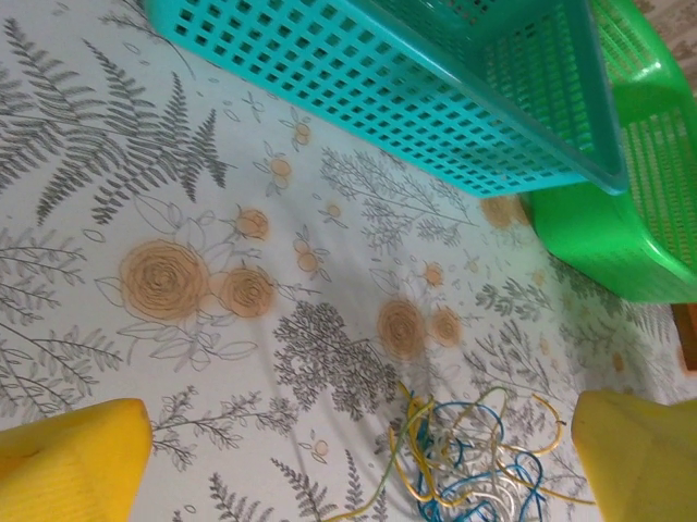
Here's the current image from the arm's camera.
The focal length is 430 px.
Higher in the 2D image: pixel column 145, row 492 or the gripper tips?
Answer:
The gripper tips.
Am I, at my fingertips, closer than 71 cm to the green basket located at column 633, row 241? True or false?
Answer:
True.
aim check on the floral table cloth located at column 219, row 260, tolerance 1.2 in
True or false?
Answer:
False.
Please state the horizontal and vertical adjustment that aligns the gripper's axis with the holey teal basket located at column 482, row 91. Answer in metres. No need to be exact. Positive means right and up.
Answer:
(0.06, 0.06)
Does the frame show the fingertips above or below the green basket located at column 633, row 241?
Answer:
Below.
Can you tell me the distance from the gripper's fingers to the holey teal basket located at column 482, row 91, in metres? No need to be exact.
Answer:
0.18
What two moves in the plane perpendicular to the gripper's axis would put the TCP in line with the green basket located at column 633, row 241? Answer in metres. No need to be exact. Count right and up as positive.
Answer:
(0.22, -0.06)
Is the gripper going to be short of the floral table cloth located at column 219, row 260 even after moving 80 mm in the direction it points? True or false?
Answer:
True.
